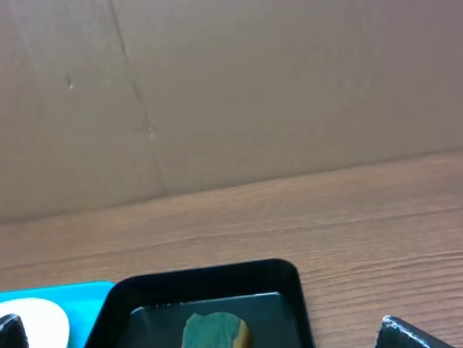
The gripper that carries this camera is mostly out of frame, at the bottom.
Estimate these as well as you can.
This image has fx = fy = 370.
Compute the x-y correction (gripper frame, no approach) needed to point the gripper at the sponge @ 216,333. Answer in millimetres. To center the sponge @ 216,333 on the tool axis, the gripper moves 13 mm right and 151 mm down.
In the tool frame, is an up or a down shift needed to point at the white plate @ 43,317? In the gripper frame, pointing straight at the white plate @ 43,317 requires the gripper to move down.
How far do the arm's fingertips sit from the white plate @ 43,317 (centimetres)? Distance is 34.4 cm.
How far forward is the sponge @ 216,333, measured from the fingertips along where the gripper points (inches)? Something like 6.1 in.
